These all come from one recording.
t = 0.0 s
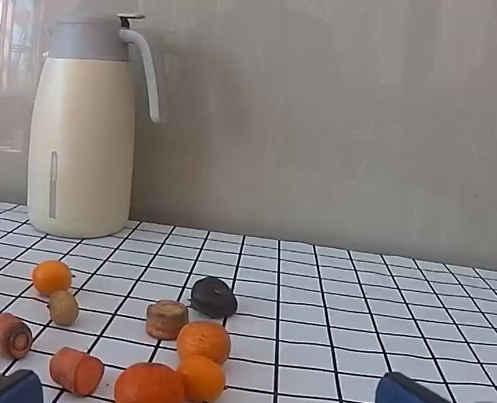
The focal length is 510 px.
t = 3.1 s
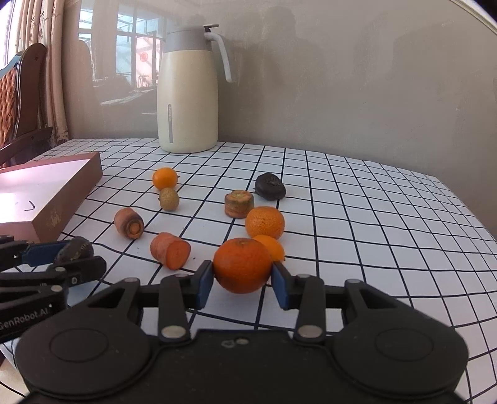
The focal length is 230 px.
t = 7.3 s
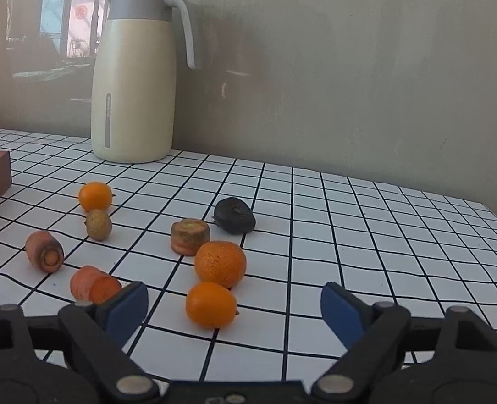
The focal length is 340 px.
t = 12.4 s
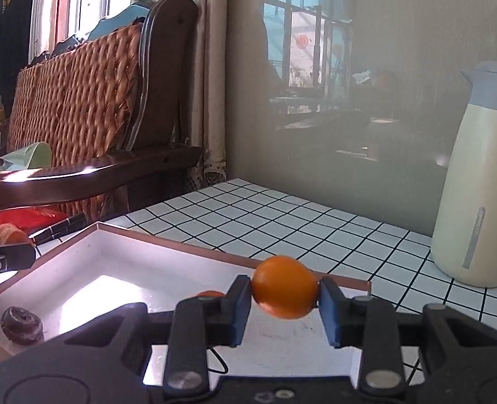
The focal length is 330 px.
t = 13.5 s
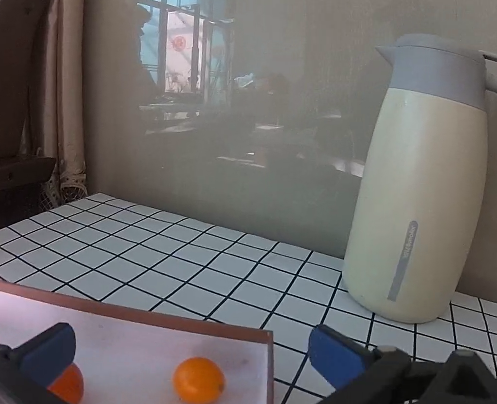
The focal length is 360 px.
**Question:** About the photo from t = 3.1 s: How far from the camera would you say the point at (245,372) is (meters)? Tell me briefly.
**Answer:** 0.043 m.

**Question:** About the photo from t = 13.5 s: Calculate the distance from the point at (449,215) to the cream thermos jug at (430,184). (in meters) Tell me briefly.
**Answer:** Close to 0.035 m.

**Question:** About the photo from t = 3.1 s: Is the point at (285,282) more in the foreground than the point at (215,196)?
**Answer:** Yes

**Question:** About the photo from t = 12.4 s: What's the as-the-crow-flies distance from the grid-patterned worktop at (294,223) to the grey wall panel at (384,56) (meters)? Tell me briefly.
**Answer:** 0.316 m or so.

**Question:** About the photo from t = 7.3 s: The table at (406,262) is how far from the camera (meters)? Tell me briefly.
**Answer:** Estimated at 0.333 m.

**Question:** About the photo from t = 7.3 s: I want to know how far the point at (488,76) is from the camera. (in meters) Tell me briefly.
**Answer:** 0.489 m from the camera.

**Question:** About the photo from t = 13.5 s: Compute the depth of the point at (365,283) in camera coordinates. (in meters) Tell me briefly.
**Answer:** It's about 0.345 m away.

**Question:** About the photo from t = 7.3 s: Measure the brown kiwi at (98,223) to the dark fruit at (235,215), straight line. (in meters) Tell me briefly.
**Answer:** Somewhere around 0.132 m.

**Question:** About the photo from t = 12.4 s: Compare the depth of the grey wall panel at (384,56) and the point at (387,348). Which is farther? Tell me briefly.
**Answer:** Probably the grey wall panel at (384,56).

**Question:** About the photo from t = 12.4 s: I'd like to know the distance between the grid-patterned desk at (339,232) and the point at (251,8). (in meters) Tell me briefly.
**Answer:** Somewhere around 0.501 m.

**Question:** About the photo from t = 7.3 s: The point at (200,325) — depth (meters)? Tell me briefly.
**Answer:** 0.216 m, roughly.

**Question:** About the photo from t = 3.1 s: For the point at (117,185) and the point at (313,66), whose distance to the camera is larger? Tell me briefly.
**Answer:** The point at (313,66) is the farther one.

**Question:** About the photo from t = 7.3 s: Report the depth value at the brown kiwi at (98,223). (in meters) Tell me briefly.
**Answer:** 0.288 m from the camera.

